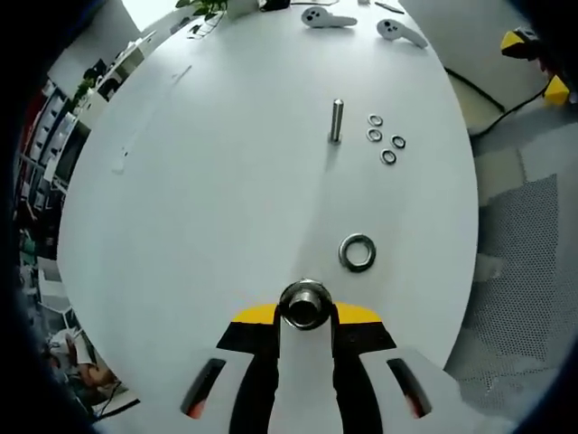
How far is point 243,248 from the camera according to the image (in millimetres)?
180

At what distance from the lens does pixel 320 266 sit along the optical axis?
0.171m

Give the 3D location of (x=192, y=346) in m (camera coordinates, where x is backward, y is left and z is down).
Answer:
(-0.159, 0.129, 0.147)

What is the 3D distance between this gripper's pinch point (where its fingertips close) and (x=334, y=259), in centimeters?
5.9

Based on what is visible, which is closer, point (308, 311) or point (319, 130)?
point (308, 311)

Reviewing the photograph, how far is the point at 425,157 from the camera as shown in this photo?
0.187 m

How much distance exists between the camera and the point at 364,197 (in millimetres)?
182

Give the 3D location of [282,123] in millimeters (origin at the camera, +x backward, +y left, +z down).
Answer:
(-209, 25, -117)

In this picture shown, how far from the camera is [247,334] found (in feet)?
0.232

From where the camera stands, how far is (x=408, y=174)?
0.184m

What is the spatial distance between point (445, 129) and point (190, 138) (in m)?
0.366

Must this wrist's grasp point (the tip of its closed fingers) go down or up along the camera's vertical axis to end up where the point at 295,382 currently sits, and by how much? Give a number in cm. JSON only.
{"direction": "down", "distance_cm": 11.7}

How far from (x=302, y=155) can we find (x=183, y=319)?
0.761ft

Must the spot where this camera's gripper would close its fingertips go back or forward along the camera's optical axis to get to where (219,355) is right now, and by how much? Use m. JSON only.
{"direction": "back", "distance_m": 0.070}

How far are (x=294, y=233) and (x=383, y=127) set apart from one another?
0.166 m

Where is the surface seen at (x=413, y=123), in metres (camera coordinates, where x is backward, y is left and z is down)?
(-0.199, -0.145, -0.128)

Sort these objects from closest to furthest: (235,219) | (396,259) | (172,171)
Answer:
(396,259), (235,219), (172,171)

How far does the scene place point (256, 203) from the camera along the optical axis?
18.9cm

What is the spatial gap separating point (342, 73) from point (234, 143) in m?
0.197

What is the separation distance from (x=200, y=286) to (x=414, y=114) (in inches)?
13.44

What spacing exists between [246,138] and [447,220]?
253 mm

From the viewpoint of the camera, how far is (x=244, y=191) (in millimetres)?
193

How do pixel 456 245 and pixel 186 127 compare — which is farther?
pixel 186 127

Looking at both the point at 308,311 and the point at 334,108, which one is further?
the point at 334,108

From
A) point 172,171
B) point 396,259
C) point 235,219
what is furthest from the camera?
point 172,171

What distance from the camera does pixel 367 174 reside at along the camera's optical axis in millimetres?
187

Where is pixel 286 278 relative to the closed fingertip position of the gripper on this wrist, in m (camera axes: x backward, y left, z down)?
(-0.047, 0.013, 0.003)
